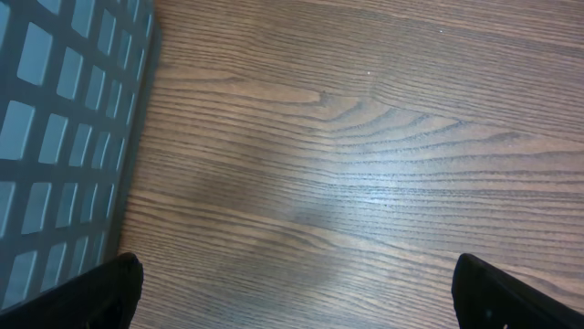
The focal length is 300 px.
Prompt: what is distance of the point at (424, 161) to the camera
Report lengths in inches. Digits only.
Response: 10.7

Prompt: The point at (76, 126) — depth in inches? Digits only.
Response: 6.7

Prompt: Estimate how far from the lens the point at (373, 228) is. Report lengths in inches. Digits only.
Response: 10.5

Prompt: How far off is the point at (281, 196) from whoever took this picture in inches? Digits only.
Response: 10.7

